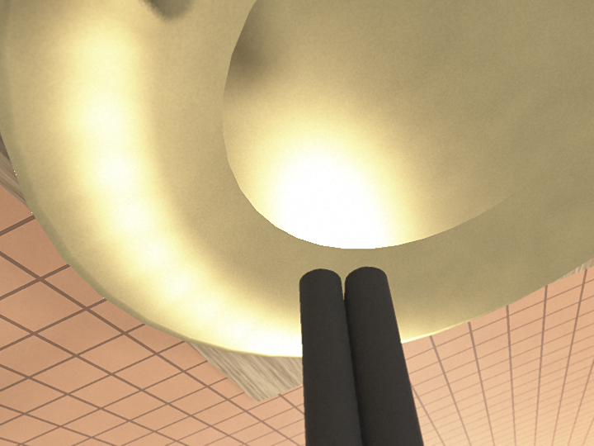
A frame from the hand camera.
Question: Is the plate at [303, 153] or the spot at pixel [522, 174] the nearer one?
Answer: The plate at [303, 153]

Question: I'd like the distance from the camera to the spot at pixel [528, 311].
Answer: 31.0 cm

Question: What depth does the camera see the spot at pixel [205, 177] at?
Answer: 15.1 cm

Question: Could you work out the distance between the plate at [303, 153] and the spot at pixel [205, 177]?
Answer: 3.2 cm

